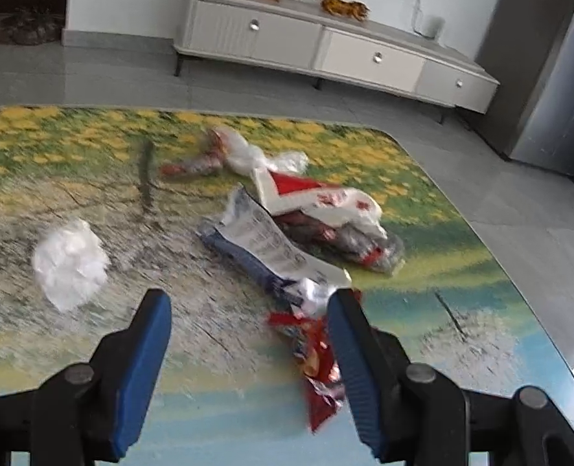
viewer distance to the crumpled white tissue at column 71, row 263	10.0 inches
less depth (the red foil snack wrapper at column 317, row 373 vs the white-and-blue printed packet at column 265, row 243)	the red foil snack wrapper
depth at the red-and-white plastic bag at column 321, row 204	14.7 inches
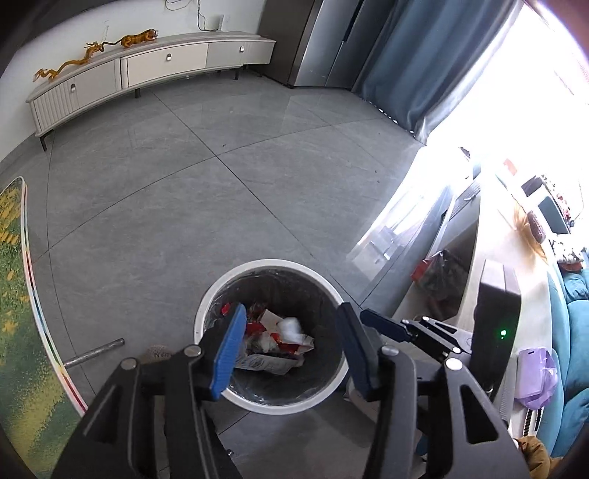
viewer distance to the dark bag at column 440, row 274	23.3 inches
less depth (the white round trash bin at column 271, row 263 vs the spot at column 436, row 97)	the white round trash bin at column 271, row 263
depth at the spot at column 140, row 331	18.4 inches
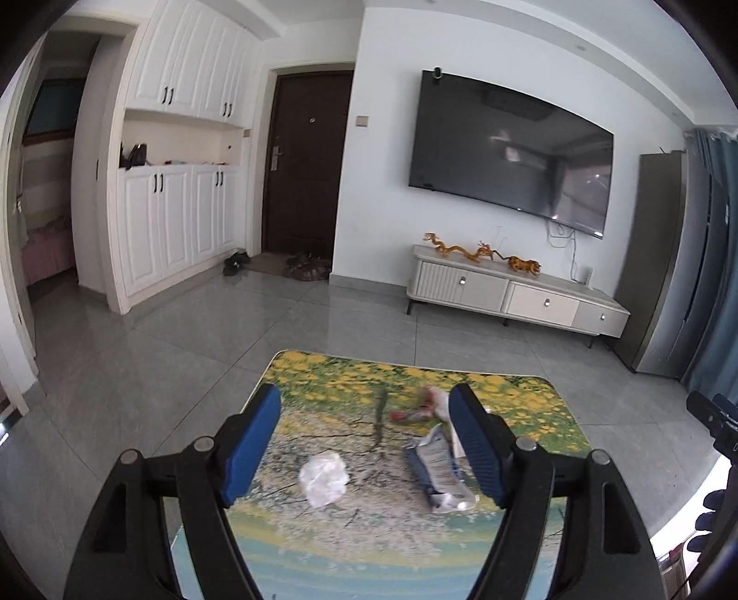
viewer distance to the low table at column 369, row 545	8.9 inches
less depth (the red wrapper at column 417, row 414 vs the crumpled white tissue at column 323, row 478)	the crumpled white tissue
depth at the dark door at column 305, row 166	96.3 inches
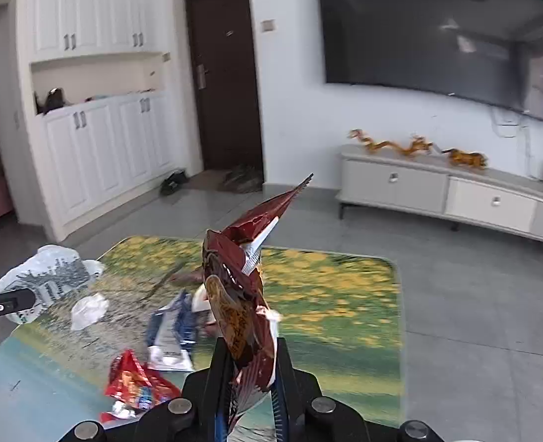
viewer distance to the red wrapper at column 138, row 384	10.2 inches
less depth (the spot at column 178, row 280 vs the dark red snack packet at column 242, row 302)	the dark red snack packet at column 242, row 302
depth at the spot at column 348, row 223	70.2 inches
